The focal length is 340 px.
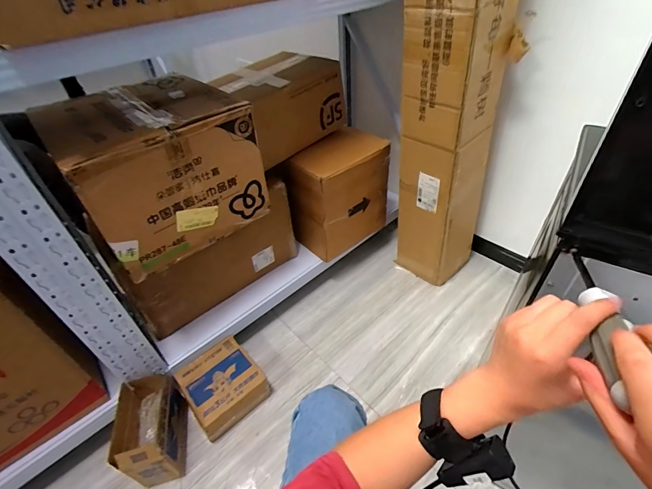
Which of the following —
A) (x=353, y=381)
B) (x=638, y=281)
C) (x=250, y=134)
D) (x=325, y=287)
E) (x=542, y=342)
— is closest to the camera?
(x=542, y=342)

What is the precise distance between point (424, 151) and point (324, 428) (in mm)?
845

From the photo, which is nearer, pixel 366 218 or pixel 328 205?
pixel 328 205

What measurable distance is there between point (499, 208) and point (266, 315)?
3.186 feet

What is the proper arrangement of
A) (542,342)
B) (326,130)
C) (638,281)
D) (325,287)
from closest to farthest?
(542,342), (638,281), (326,130), (325,287)

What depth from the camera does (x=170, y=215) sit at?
0.77m

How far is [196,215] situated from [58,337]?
16.43 inches

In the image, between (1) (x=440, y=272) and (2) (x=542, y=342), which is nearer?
(2) (x=542, y=342)

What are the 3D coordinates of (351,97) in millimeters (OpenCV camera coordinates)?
(121, -696, 1591)

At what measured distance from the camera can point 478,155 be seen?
1073 mm

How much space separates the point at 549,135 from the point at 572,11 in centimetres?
34.7

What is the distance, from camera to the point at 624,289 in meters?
0.38

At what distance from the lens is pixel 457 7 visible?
0.76m

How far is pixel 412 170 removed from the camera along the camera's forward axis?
1130mm

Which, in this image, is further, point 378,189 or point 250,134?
point 378,189

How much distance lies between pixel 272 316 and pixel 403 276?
570 millimetres

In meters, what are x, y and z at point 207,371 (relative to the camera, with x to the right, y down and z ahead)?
(-0.361, 0.386, 1.020)

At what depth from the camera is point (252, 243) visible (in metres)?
1.13

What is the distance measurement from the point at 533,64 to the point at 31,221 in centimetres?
136.1

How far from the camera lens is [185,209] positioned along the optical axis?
2.581ft

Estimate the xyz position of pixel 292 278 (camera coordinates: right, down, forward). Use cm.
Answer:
(-12.2, 12.6, 122.9)

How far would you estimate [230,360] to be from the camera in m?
1.03

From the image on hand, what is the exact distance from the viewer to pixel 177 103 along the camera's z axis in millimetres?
838
